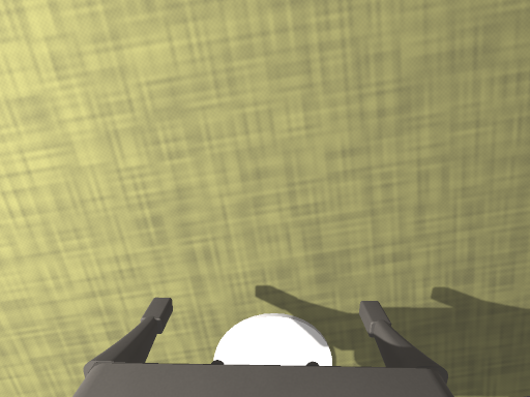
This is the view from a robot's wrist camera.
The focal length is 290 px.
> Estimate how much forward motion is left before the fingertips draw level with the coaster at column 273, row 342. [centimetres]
Something like 5.1 centimetres.
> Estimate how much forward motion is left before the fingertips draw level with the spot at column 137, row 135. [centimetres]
Something like 5.6 centimetres.
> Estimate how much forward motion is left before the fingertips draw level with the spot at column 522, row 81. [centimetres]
Something like 6.5 centimetres.
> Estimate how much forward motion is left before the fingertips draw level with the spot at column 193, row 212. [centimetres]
Something like 5.6 centimetres.
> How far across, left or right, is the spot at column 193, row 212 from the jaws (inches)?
Best guess: 2.0 inches to the left.
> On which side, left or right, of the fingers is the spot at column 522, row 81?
That's right.
